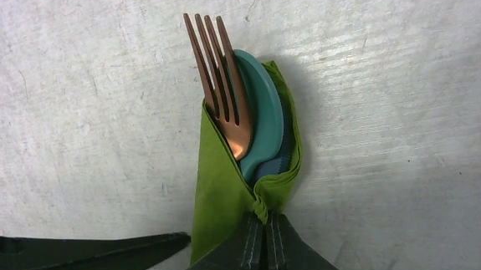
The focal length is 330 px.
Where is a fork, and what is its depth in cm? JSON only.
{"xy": [226, 98], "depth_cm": 13.8}
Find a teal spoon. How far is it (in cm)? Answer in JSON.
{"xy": [263, 96], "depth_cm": 13.0}
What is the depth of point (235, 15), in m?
0.14
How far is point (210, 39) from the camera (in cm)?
13.5
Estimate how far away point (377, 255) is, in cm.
13.6
